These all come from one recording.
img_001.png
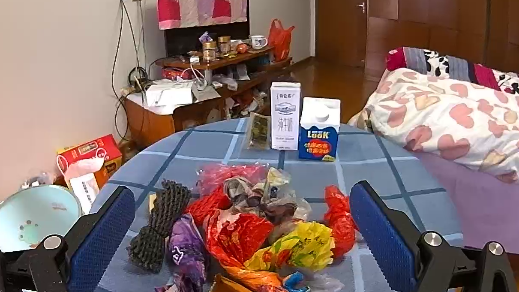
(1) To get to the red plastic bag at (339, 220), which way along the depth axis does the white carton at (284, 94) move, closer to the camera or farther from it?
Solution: closer
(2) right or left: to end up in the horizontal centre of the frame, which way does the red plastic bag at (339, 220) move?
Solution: left
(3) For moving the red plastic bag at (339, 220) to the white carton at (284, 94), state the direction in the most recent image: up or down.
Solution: up
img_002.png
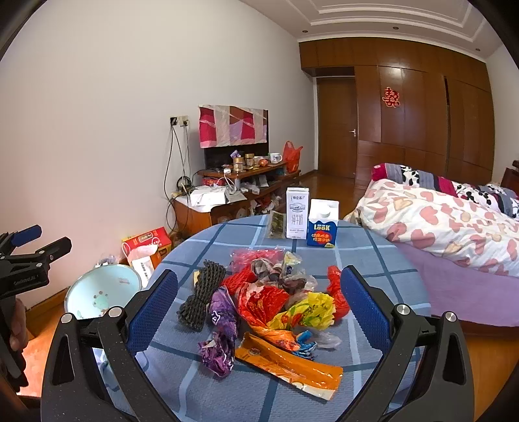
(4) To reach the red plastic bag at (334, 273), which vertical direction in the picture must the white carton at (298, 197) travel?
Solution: down
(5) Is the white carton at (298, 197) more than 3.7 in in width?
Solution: no
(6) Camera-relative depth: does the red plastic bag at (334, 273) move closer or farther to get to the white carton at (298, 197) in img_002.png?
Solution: farther
